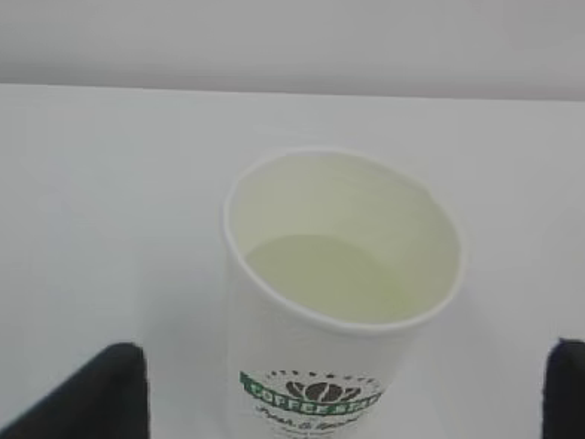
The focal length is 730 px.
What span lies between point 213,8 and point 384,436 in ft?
0.938

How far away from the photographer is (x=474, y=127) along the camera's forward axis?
1.704 ft

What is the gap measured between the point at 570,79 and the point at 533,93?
3.0cm

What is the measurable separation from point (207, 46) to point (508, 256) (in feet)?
0.774

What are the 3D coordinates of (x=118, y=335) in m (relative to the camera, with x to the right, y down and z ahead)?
(-0.078, 0.052, 0.337)

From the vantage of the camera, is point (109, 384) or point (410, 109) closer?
point (109, 384)

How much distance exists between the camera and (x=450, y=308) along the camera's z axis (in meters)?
0.385

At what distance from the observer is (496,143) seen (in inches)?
20.01

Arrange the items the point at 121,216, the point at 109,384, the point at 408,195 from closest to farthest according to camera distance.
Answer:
the point at 109,384
the point at 408,195
the point at 121,216

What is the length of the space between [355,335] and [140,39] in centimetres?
31.5

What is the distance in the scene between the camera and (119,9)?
0.456 m

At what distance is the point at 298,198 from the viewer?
28.3 centimetres

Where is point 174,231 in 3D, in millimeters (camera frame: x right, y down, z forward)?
(-62, 6, 392)

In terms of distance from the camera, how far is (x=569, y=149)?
1.707ft

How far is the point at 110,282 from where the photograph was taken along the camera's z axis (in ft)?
1.180

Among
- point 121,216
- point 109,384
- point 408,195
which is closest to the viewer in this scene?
point 109,384

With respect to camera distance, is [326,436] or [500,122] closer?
[326,436]

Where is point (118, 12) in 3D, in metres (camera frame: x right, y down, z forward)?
(-0.107, -0.127, 0.457)

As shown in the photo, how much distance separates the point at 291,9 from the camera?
0.476 meters

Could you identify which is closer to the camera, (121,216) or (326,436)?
(326,436)

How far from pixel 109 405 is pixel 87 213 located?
304mm

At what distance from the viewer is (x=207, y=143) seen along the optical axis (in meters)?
0.452

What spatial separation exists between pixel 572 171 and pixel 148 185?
11.32 inches
